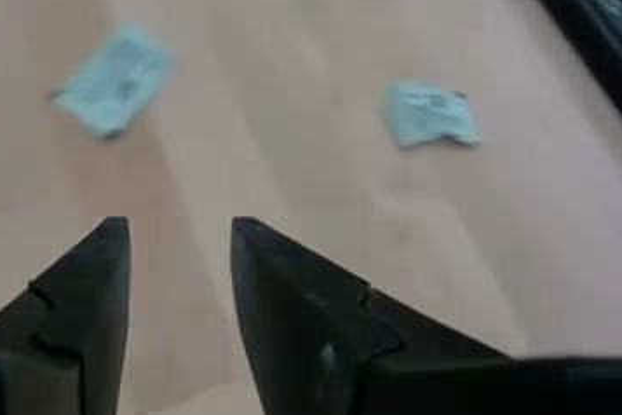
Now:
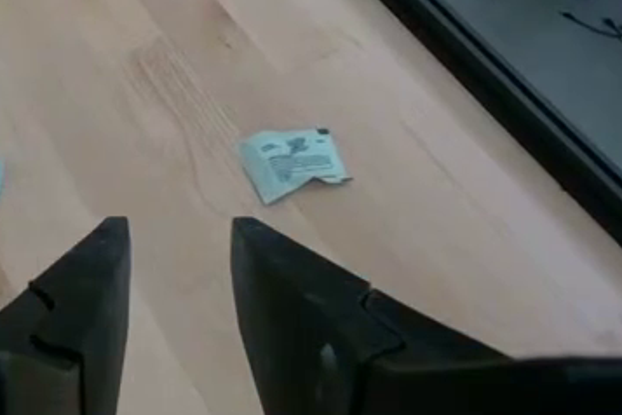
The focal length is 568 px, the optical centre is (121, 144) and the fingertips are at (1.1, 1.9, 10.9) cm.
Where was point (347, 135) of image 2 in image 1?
[481, 103]
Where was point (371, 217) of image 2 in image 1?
[496, 181]
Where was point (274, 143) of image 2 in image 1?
[416, 94]
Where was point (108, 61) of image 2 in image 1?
out of view
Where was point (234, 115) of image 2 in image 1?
[382, 61]
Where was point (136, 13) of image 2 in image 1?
out of view
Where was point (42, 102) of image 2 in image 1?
[209, 10]
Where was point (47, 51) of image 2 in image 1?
out of view
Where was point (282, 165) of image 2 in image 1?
[420, 115]
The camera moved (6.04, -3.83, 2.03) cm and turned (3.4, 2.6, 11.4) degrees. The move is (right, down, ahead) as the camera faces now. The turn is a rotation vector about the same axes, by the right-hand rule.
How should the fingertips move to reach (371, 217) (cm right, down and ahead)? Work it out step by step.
In image 1: (496, 181)
Lens distortion: small
Without the rotation = (496, 181) rotated by (-3.4, -2.6, -11.4) degrees = (464, 143)
Disparity in x = 464 − 371 = 93 px
Pixels from centre = 464 − 121 = 343 px
Depth = (focal length × move right − pixels from centre × move ahead) / disparity = (568 × 6.04 − 343 × 2.03) / 93 = (3430.72 − 696.29) / 93 = 2734.43 / 93 = 29.4 cm
Right of the camera = (x − centre x) × depth / focal length = (371 − 121) × 29.4 / 568 = 12.9 cm
Down from the camera = (y − centre y) × depth / focal length = (217 − 144) × 29.4 / 568 = 3.8 cm
Offset = (right, down, depth) − fingertips = (12.9, 3.8, 29.4) − (1.1, 1.9, 10.9) = (11.8, 1.9, 18.5) cm
Between the fingers? no
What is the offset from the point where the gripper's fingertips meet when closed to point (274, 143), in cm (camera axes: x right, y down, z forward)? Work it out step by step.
In image 1: (416, 94)
Lens distortion: small
Without the rotation = (416, 94) rotated by (-3.4, -2.6, -11.4) degrees = (371, 75)
Disparity in x = 371 − 274 = 97 px
Pixels from centre = 371 − 121 = 250 px
Depth = (focal length × move right − pixels from centre × move ahead) / disparity = (568 × 6.04 − 250 × 2.03) / 97 = (3430.72 − 507.5) / 97 = 2923.22 / 97 = 30.1 cm
Right of the camera = (x − centre x) × depth / focal length = (274 − 121) × 30.1 / 568 = 8.1 cm
Down from the camera = (y − centre y) × depth / focal length = (143 − 144) × 30.1 / 568 = -0.1 cm
Offset = (right, down, depth) − fingertips = (8.1, -0.1, 30.1) − (1.1, 1.9, 10.9) = (7.0, -2.0, 19.2) cm
Between the fingers? no
